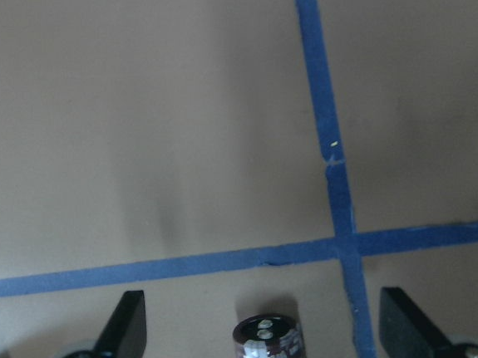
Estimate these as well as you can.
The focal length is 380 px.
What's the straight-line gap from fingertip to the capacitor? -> 1.8 cm.
